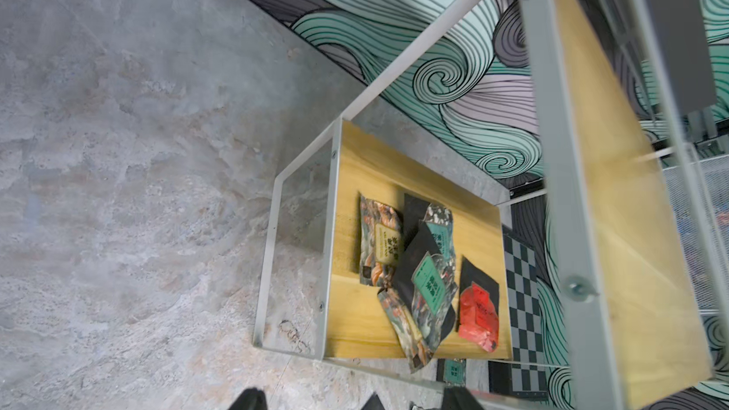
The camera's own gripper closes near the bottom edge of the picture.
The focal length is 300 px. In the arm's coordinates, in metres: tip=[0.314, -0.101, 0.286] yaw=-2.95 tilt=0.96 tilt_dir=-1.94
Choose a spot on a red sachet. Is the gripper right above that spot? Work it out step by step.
Red sachet: at (479, 316)
Where the gripper would land: (191, 354)
Offset right in the image ≈ 0.259 m
Offset up in the image ≈ 0.036 m
Image right, in the arm's axes = (cos(yaw), sin(yaw)) = (cos(-2.95), sin(-2.95)) = (-0.982, -0.190)
Image up, in the arm's axes = (-sin(yaw), cos(yaw)) = (0.190, -0.982)
Move = offset right * image right + offset up * image up = 0.259 * (-0.982, -0.190) + 0.036 * (0.190, -0.982) = (-0.247, -0.085) m
Target = tip + move = (0.314, -0.101) + (-0.247, -0.085) = (0.067, -0.186) m
Length of the move = sqrt((-0.247)^2 + (-0.085)^2) = 0.261 m
Lined up (within 0.02 m)? 0.261 >= 0.02, so no
